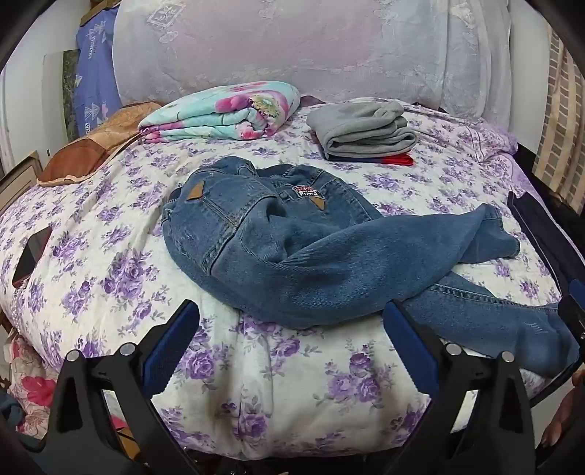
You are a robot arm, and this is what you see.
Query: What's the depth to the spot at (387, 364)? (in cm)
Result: 14.4 centimetres
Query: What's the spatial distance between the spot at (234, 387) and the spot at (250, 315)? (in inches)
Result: 2.4 inches
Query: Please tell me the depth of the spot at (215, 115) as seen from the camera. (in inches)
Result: 19.4 inches
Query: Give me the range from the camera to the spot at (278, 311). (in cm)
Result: 14.7 centimetres
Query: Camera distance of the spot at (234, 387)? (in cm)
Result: 13.1 centimetres
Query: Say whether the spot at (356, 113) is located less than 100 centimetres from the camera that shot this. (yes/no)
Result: yes
